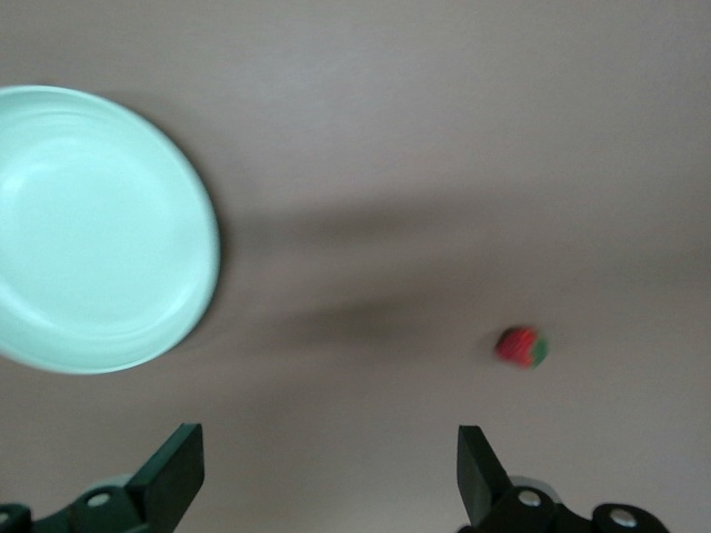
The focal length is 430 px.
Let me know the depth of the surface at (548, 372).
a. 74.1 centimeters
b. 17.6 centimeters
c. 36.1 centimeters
c
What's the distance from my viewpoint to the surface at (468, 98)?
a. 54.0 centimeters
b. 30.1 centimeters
b
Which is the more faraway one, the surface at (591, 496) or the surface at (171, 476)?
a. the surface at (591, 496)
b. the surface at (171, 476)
a
